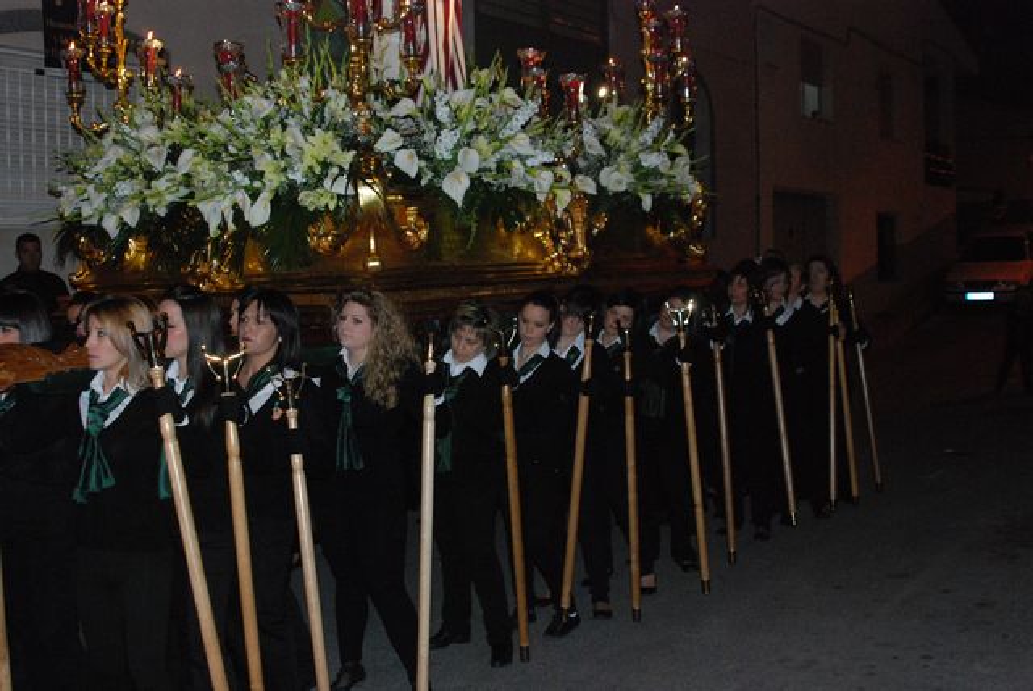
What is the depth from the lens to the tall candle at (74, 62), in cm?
665.4
